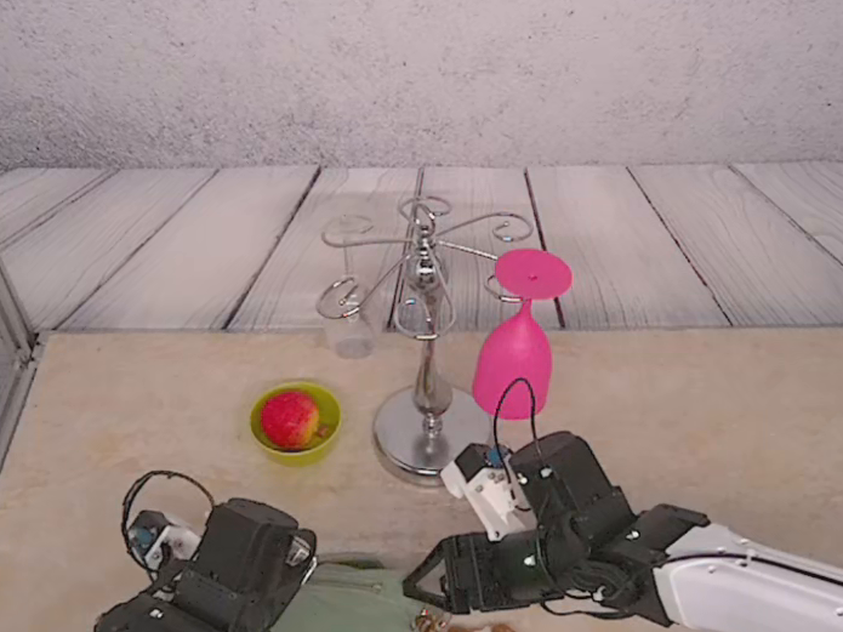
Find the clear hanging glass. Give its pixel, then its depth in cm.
(352, 326), 106.3 cm
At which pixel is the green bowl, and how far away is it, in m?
(329, 411), 1.099 m
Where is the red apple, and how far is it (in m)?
(288, 417), 1.068 m
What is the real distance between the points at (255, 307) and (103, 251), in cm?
20.6
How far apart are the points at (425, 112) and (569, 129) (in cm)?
16.6
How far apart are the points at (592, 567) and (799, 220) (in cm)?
67.2
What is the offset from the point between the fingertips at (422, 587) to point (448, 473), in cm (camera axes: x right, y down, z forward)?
2.3, -10.8, -2.2
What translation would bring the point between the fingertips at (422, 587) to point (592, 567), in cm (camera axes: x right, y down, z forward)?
12.3, -5.1, -17.5
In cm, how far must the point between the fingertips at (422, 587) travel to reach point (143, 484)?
31.3
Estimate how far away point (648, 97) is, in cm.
101.7
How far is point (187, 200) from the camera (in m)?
1.115
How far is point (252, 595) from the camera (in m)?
0.662
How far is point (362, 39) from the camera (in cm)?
96.3
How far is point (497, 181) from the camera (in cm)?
108.9
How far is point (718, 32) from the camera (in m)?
0.958
